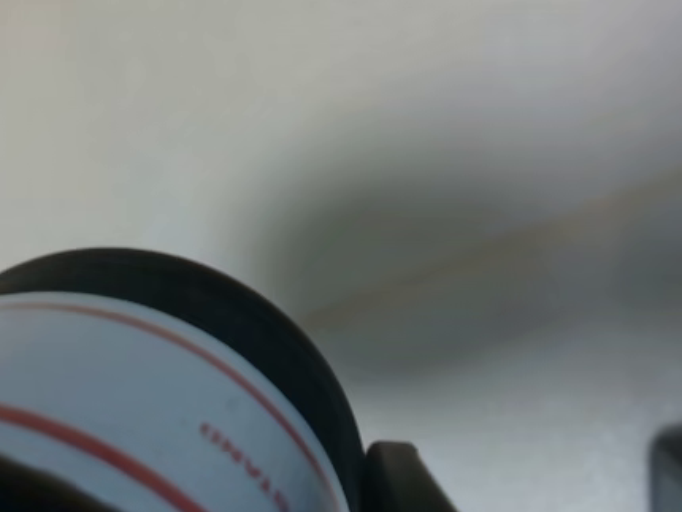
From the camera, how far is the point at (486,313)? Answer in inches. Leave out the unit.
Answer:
12.2
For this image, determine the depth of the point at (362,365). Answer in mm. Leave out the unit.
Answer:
310
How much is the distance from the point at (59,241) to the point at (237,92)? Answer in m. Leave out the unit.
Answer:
0.072
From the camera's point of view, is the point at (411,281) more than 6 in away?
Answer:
Yes.
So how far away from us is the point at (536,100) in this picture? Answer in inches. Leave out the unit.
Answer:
11.8
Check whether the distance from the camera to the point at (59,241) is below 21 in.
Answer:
Yes.
